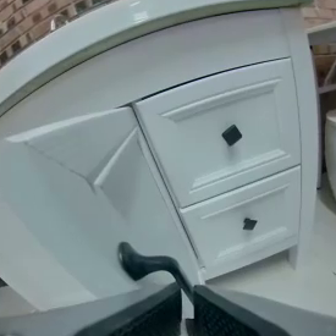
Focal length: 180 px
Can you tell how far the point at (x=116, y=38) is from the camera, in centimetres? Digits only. 24.8
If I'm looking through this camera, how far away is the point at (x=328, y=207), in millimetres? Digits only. 675
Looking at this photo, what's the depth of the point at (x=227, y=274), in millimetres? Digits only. 608
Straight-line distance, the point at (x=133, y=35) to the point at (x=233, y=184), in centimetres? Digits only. 32.7
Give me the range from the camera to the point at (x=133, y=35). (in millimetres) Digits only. 253
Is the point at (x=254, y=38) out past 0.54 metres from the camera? no
